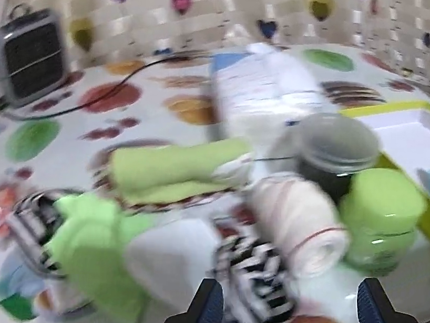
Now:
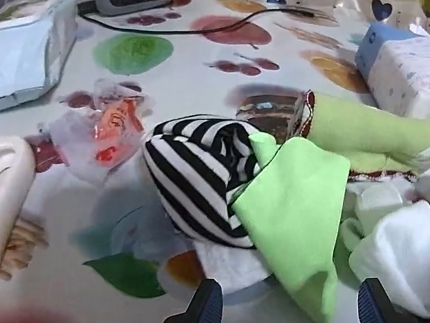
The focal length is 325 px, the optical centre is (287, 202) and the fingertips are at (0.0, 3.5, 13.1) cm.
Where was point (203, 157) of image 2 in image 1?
[31, 223]
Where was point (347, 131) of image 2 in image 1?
[137, 176]
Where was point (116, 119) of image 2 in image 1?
[5, 203]
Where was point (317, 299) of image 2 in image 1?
[119, 310]
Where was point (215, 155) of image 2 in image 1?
[39, 220]
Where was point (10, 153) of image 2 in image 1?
out of view
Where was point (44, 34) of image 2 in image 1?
out of view
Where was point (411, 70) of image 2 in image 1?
[225, 95]
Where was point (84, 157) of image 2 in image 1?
out of view
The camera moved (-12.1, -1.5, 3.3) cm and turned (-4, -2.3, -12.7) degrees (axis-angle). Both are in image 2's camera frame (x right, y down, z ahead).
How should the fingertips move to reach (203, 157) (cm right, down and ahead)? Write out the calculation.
Same point in image 1: (31, 223)
Lens distortion: too large to triangulate
Depth ≈ 13.4 cm
Right of the camera = (x - centre x) * depth / focal length = (203 - 287) * 13.4 / 325 = -3.5 cm
Down from the camera = (y - centre y) * depth / focal length = (157 - 202) * 13.4 / 325 = -1.9 cm
From the fingertips = (right, down, depth) - fingertips = (-3.5, -1.9, 13.4) - (0.0, 3.5, 13.1) = (-3.5, -5.4, 0.3) cm
Would closing now pinch that exact spot? no
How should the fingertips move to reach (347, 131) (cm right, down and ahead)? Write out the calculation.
Same point in image 1: (137, 176)
Lens distortion: too large to triangulate
Depth ≈ 18.0 cm
Right of the camera = (x - centre x) * depth / focal length = (347 - 287) * 18.0 / 325 = 3.3 cm
Down from the camera = (y - centre y) * depth / focal length = (131 - 202) * 18.0 / 325 = -3.9 cm
From the fingertips = (right, down, depth) - fingertips = (3.3, -3.9, 18.0) - (0.0, 3.5, 13.1) = (3.3, -7.4, 4.9) cm
Would closing now pinch that exact spot? no
